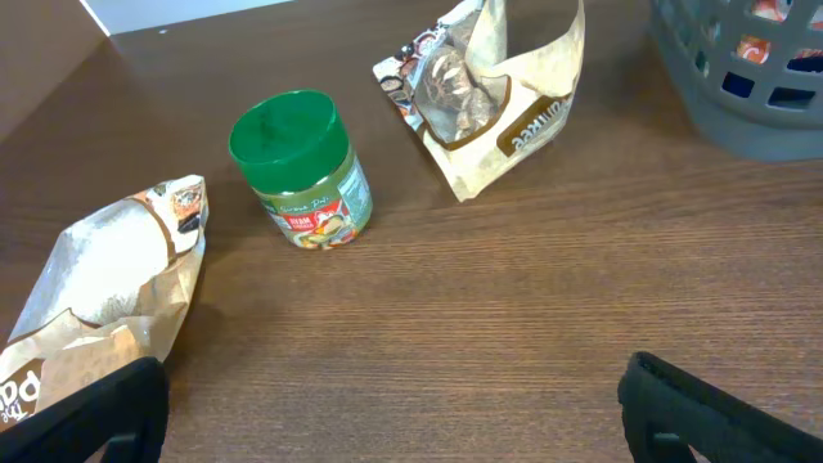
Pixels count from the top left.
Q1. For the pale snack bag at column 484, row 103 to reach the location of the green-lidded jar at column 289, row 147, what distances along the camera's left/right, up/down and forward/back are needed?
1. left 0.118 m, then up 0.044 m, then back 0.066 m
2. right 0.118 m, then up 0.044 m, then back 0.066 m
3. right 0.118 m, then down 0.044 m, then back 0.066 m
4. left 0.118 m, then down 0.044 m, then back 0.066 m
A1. 4. left 0.118 m, then down 0.044 m, then back 0.066 m

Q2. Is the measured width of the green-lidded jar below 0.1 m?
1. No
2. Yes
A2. 2. Yes

